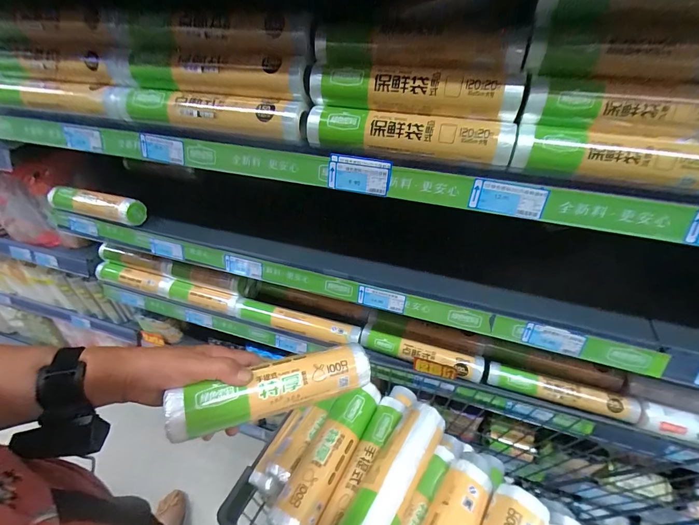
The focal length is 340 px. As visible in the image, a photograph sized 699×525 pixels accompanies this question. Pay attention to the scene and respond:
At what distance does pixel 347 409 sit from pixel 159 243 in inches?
20.09

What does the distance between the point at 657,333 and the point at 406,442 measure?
402 mm

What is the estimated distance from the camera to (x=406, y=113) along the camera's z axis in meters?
0.41

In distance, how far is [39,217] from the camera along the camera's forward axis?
34.48 inches

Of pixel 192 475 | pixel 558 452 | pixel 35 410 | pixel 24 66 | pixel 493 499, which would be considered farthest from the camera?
pixel 192 475

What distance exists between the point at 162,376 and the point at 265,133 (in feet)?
1.11

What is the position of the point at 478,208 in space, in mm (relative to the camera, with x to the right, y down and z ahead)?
(163, -68, 424)

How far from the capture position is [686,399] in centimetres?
59.9

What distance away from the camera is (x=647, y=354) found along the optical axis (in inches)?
18.83

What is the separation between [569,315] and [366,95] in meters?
0.45

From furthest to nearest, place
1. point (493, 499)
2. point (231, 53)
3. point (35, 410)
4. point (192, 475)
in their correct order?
1. point (192, 475)
2. point (231, 53)
3. point (493, 499)
4. point (35, 410)

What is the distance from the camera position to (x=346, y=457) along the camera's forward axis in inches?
18.75

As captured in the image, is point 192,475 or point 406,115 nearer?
point 406,115

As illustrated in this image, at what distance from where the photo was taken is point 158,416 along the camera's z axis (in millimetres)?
1138

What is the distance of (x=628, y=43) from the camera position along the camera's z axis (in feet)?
1.07

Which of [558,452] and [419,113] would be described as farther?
[558,452]

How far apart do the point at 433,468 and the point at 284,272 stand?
39.8cm

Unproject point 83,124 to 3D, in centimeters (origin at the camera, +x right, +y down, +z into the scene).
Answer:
(-45.3, -23.5, 57.5)

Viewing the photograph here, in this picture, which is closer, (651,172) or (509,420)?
(651,172)

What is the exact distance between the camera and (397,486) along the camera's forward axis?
412mm

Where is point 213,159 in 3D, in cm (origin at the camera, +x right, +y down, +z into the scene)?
(-20.8, -15.8, 51.7)

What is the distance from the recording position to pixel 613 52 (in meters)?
0.33

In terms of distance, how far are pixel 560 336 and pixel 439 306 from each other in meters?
0.18
